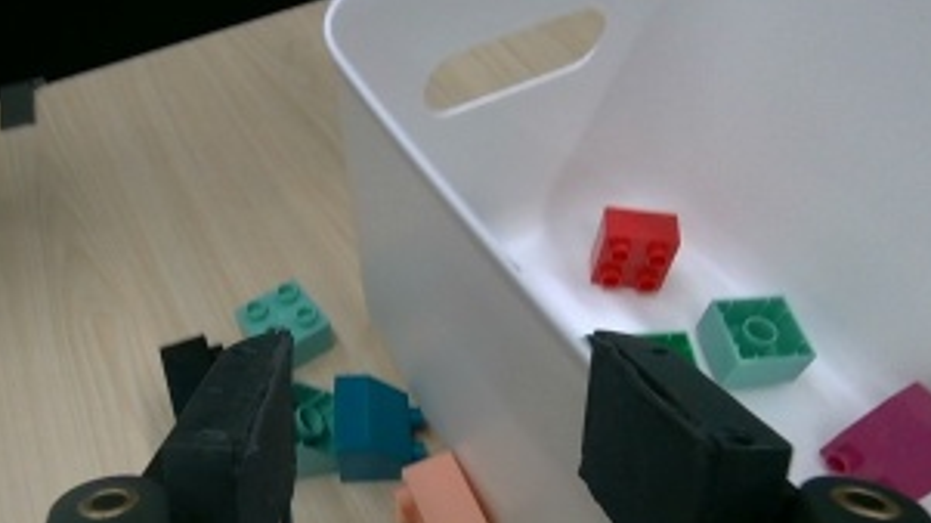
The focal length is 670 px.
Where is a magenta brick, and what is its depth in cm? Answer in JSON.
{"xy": [907, 437], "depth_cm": 23.6}
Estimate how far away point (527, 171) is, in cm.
31.0
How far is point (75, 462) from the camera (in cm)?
27.8
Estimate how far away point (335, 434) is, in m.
0.25
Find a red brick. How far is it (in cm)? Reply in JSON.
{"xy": [635, 249], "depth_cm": 29.0}
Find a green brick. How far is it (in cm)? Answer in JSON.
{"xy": [756, 338], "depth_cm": 27.7}
